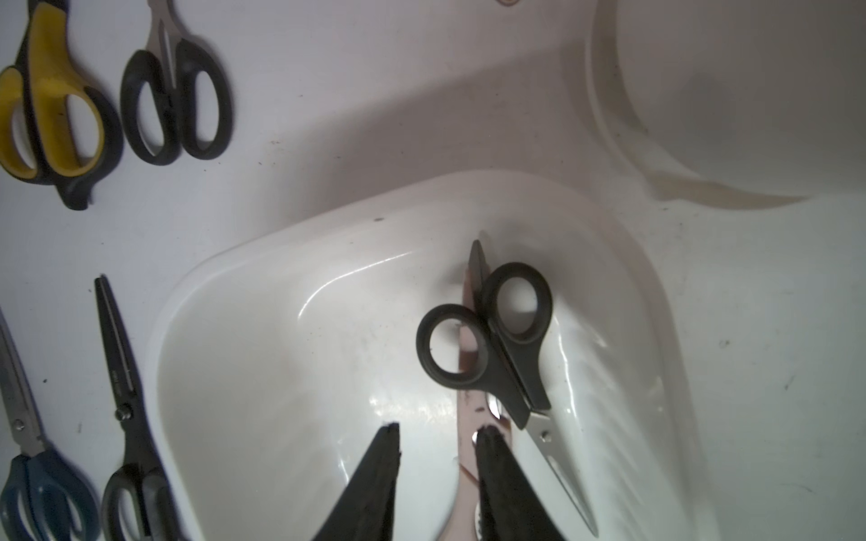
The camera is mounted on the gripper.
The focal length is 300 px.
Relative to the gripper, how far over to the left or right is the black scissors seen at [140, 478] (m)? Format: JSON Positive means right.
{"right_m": -0.178}
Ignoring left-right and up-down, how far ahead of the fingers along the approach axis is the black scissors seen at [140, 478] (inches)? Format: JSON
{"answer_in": 1.9}
